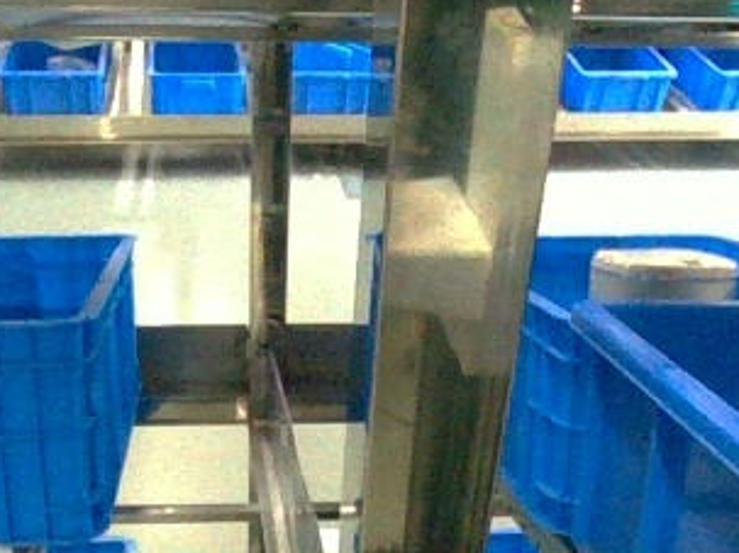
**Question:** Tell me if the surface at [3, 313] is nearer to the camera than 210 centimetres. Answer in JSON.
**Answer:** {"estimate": true}

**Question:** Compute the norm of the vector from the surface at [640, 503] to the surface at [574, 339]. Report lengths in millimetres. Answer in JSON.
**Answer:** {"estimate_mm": 136}

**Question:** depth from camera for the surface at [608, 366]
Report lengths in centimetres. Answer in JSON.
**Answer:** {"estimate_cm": 61.7}

